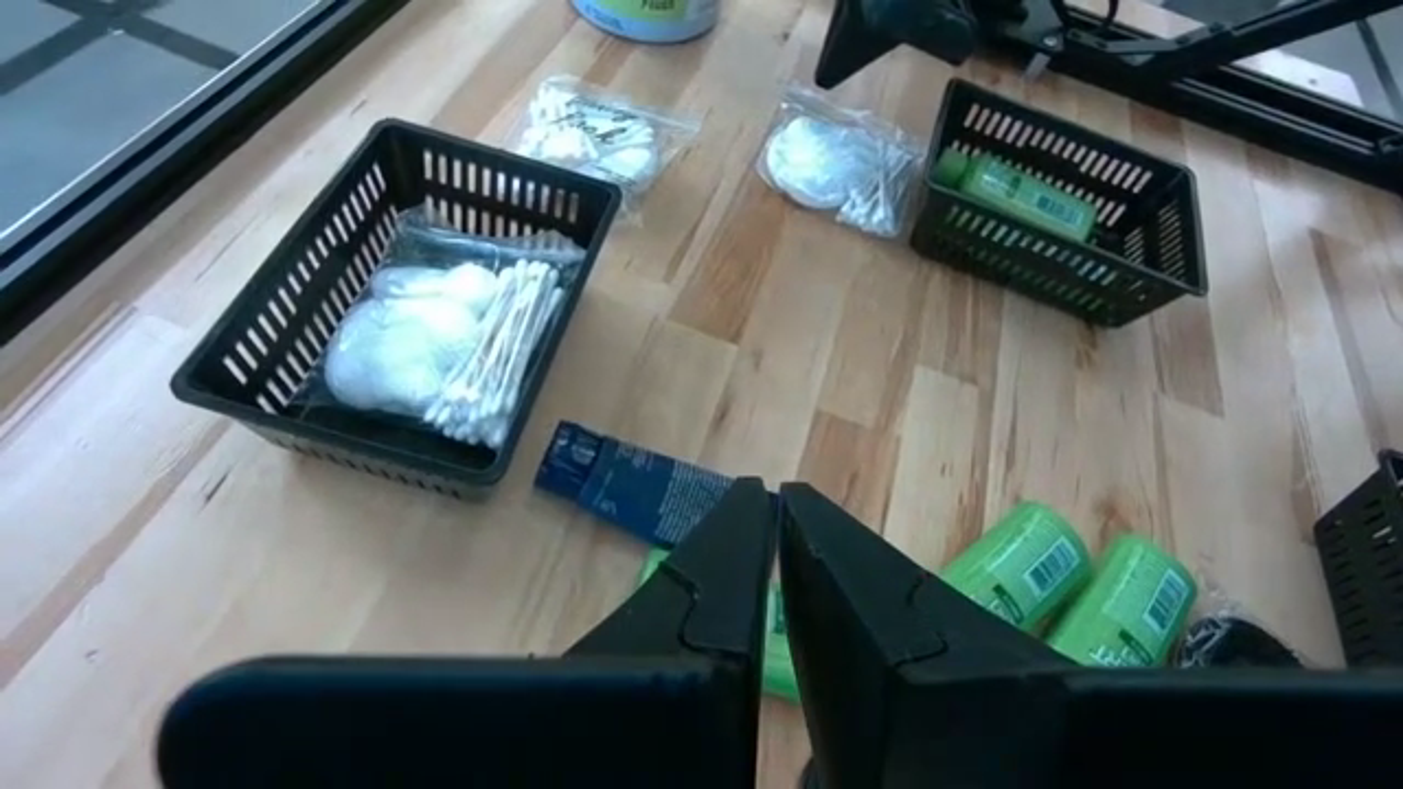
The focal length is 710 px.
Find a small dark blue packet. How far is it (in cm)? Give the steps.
Pixel: (649, 492)
Endpoints: (617, 524), (643, 450)
Apparent span = √((643 - 617)² + (524 - 450)²) = 78 px
True span ≈ 3.1 cm
Depth = focal length × true span / apparent span = 710 × 3.1 / 78 = 28.2 cm
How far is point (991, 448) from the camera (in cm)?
34.9
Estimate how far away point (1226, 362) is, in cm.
41.6
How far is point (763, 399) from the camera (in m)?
0.34
